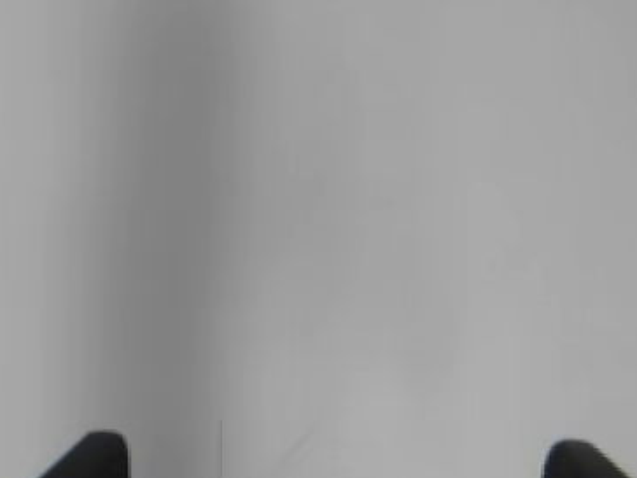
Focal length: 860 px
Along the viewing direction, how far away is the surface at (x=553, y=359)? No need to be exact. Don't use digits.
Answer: thirty-eight centimetres
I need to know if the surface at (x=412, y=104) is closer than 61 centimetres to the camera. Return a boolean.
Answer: true
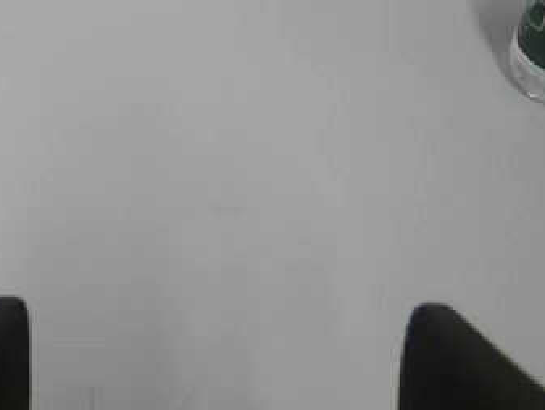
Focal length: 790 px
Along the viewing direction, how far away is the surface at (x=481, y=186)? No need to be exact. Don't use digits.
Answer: forty-two centimetres
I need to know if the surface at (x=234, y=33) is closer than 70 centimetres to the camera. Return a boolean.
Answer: true
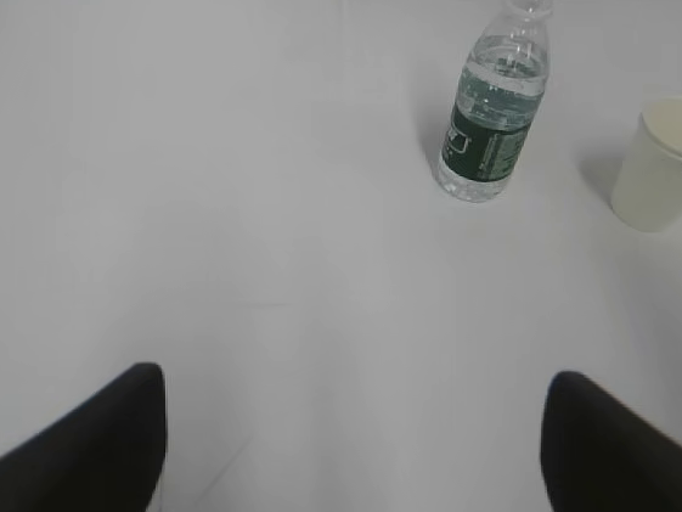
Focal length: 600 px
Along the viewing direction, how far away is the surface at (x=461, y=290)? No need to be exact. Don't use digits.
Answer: forty-two centimetres
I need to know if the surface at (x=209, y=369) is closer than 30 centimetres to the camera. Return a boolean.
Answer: false
